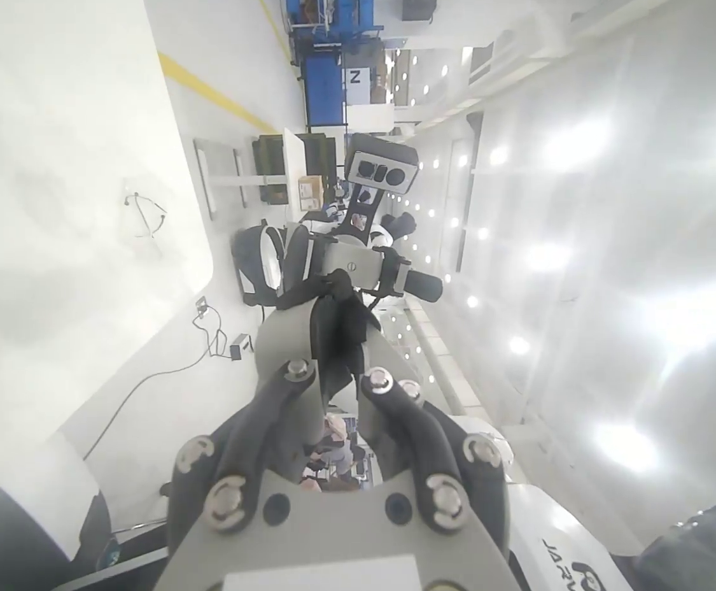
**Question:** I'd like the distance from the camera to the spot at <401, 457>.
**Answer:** 0.08 metres

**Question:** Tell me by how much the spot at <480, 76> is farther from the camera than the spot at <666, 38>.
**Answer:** 2.08 metres

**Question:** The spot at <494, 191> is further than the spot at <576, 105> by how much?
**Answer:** 1.35 metres

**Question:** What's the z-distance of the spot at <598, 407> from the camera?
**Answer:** 4.33 metres

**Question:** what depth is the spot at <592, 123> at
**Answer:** 4.55 metres

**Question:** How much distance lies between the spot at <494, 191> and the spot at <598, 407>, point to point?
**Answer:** 4.27 metres

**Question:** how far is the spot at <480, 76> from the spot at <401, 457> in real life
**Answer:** 7.71 metres

